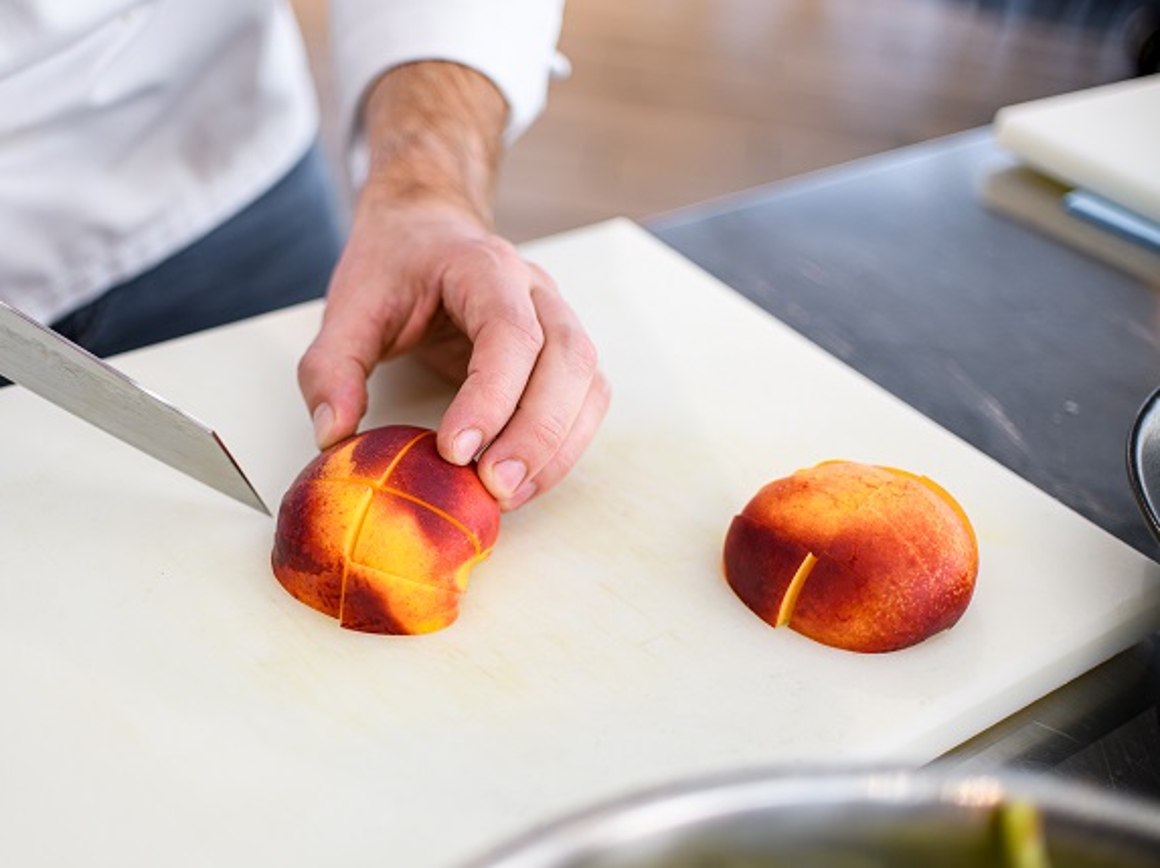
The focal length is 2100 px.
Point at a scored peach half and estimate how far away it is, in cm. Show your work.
Location: (853, 557)
Edge pixels: (723, 547), (976, 567)
Size in the image = √((976 - 723)² + (567 - 547)²) = 254 px
Real size ≈ 7.5 cm
Distance from the camera = focal length × real size / size in the image = 2100 × 7.5 / 254 = 62.0 cm
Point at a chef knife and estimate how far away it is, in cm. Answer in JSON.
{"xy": [23, 353], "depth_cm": 64.0}
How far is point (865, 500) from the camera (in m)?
0.63
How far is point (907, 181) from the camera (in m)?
0.90
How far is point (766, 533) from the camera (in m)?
0.63
